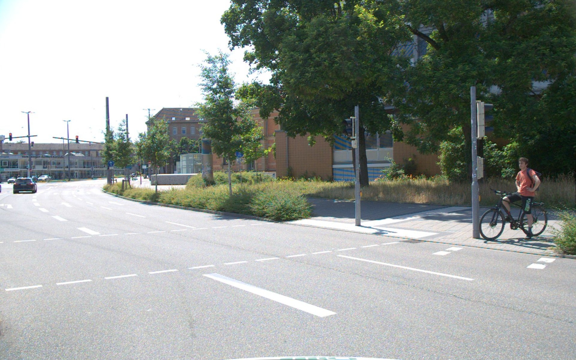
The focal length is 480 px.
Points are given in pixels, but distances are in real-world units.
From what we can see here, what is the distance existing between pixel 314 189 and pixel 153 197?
33.3ft

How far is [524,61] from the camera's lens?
19477 mm

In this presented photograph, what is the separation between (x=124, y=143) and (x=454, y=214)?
108 ft

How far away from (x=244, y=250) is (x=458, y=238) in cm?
521

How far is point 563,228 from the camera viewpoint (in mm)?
9413

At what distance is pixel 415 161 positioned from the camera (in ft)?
120

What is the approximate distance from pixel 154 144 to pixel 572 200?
78.9 ft

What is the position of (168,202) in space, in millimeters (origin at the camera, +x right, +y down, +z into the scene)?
(-6934, 1338, 27060)

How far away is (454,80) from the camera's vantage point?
19.4m

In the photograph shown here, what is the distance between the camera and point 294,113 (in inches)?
1089

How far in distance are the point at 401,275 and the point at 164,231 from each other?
8.99m

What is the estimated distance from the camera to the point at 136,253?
10091 mm

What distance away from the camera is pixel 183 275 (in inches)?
307

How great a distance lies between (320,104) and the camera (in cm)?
2418

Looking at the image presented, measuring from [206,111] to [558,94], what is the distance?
1432 cm

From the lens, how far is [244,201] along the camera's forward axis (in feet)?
63.9

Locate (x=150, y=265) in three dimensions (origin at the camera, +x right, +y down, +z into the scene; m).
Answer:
(-2.54, 1.50, 8.62)

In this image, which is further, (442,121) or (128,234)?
(442,121)

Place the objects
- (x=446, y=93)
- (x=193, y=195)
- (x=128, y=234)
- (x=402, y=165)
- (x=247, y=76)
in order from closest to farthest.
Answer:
(x=128, y=234) → (x=446, y=93) → (x=193, y=195) → (x=247, y=76) → (x=402, y=165)

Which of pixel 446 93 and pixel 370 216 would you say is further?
pixel 446 93

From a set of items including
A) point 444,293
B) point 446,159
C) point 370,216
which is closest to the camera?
point 444,293

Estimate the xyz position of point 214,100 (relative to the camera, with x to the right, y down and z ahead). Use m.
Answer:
(-3.46, -3.22, 21.32)

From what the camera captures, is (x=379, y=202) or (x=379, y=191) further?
(x=379, y=191)
